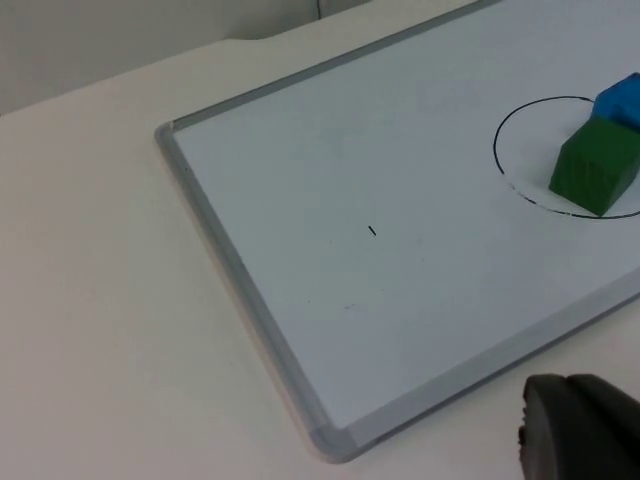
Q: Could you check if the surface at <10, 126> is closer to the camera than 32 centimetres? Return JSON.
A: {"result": false}
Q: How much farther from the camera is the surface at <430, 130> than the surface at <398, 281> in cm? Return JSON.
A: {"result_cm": 10.8}
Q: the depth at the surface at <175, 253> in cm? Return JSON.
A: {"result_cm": 51.4}
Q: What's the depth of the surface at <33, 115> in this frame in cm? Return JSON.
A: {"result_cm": 66.3}
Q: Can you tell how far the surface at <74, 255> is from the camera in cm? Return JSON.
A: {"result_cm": 52.4}
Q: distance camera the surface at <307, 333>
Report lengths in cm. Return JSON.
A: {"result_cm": 44.8}
